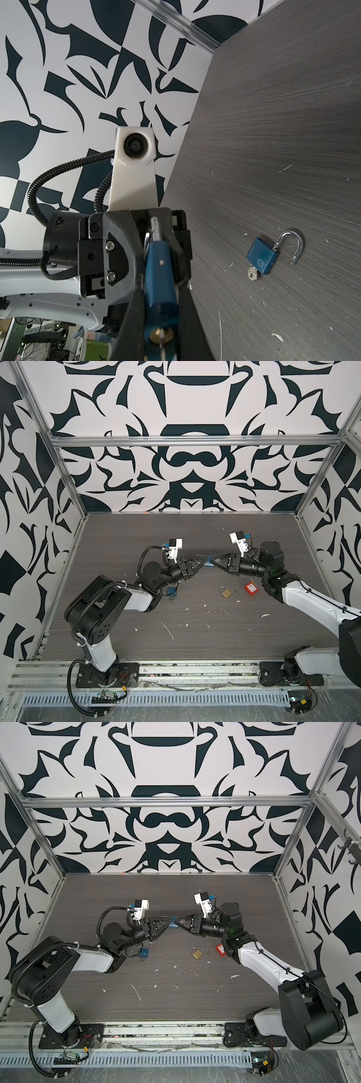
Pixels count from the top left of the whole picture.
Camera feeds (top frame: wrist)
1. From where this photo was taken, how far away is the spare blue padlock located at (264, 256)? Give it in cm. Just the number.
29.9
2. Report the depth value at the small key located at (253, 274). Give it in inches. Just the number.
12.3
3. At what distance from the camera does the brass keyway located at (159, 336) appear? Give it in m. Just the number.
0.069
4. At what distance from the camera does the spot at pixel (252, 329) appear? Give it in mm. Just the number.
296
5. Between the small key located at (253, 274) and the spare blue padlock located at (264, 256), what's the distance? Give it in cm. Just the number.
3.6
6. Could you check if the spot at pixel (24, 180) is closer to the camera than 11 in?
no
